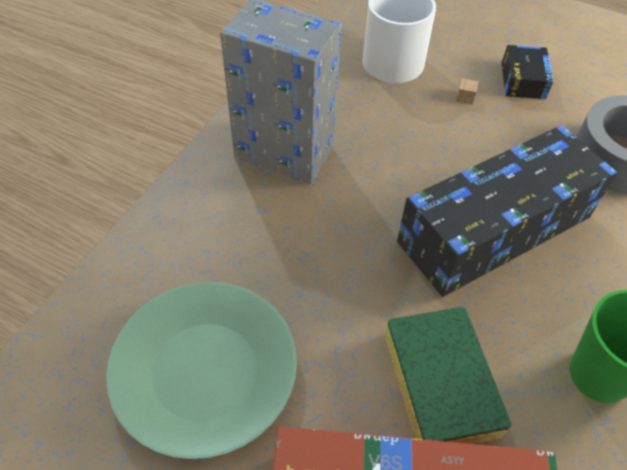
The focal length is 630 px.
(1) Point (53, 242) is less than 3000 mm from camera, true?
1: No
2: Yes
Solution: 2
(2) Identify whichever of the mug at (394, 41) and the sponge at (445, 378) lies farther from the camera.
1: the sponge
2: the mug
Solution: 2
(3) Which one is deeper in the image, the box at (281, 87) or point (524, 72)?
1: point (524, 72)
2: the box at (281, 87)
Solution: 1
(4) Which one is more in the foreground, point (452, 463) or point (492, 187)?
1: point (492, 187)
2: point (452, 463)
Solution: 2
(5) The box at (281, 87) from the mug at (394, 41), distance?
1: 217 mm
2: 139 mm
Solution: 1
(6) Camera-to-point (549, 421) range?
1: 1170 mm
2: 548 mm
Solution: 2
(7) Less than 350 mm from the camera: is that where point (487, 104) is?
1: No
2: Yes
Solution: 1
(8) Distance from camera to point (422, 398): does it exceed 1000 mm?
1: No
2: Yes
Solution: 1
